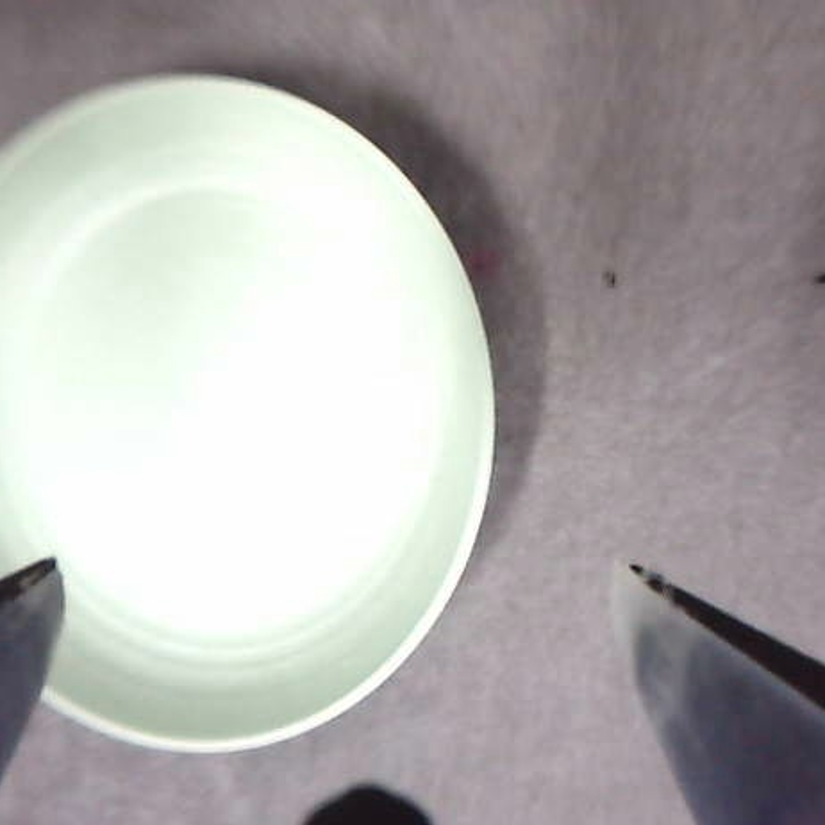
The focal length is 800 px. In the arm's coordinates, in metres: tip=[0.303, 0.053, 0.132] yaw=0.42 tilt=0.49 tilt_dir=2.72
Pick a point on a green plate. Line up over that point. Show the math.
Green plate: pixel (200, 402)
Spot straight below the gripper: (494, 521)
Offset right in the image ≈ -0.097 m
Offset up in the image ≈ 0.035 m
Image right, in the arm's axes = (cos(yaw), sin(yaw)) = (cos(0.42), sin(0.42)) = (0.913, 0.408)
Image up, in the arm's axes = (-sin(yaw), cos(yaw)) = (-0.408, 0.913)
Move = offset right * image right + offset up * image up = -0.097 * (0.913, 0.408) + 0.035 * (-0.408, 0.913) = (-0.103, -0.008) m
New position = tip + move = (0.303, 0.053) + (-0.103, -0.008) = (0.200, 0.045) m
Distance to move = sqrt((-0.103)^2 + (-0.008)^2) = 0.103 m
Lined up before the move (within 0.02 m)? 0.103 >= 0.02, so no
